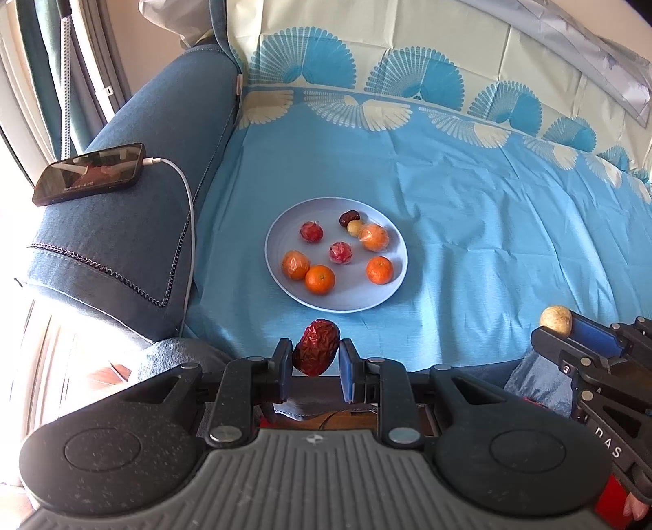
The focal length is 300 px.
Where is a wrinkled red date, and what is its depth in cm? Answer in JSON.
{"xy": [316, 350], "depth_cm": 13.8}
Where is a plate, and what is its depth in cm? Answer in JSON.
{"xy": [354, 293], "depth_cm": 39.8}
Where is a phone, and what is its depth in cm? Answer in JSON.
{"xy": [114, 168], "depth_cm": 28.5}
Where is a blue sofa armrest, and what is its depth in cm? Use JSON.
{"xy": [109, 255], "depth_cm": 25.6}
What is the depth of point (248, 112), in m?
0.641
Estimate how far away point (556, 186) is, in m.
0.571
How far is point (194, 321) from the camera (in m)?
0.358
